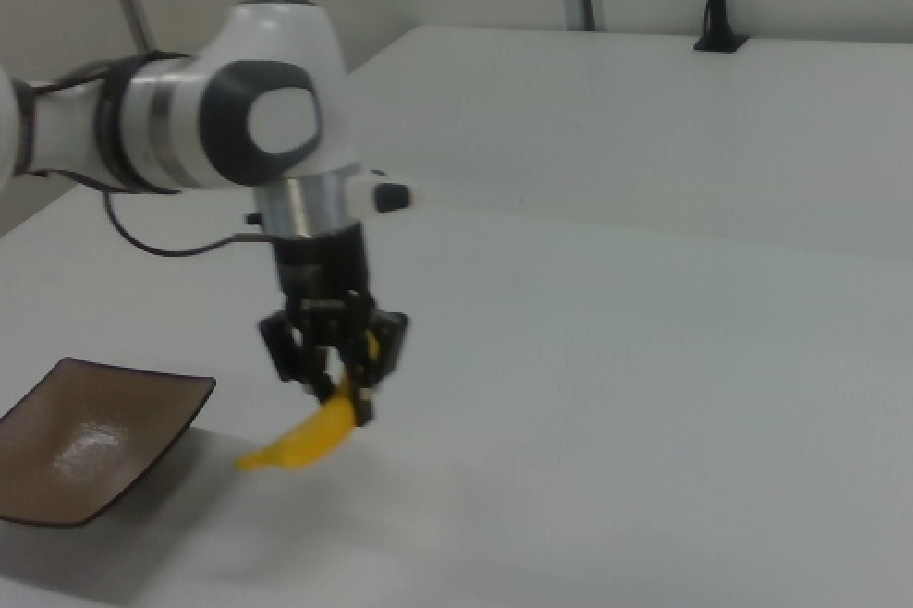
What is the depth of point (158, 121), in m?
0.774
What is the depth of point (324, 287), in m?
0.900
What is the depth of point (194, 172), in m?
0.784
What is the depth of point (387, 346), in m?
0.923
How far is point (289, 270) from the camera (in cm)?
90.0
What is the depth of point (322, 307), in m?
0.933
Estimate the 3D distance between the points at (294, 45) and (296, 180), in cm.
10.3
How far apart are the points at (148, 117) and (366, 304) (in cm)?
23.8
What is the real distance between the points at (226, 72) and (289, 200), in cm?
12.8
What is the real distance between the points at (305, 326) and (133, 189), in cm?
17.8
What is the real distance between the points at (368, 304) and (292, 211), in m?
0.106
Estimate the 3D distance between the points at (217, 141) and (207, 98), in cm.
2.9
